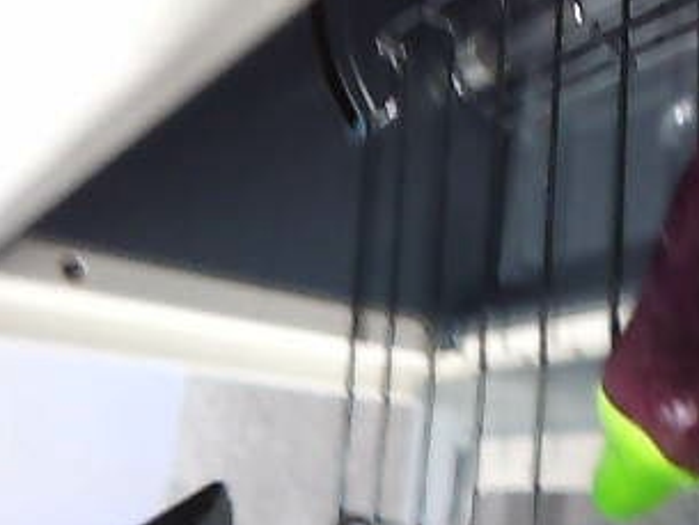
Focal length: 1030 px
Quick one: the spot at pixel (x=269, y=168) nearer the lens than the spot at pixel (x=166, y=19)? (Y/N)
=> N.
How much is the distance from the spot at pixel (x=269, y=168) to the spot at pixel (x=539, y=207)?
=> About 3.3 inches.
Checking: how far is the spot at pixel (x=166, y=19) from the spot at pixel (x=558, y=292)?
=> About 6.3 inches.
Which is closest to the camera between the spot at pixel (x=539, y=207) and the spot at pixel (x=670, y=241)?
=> The spot at pixel (x=670, y=241).
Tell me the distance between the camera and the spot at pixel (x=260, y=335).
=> About 12.3 inches.
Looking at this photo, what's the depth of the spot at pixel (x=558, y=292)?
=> About 11.4 inches.
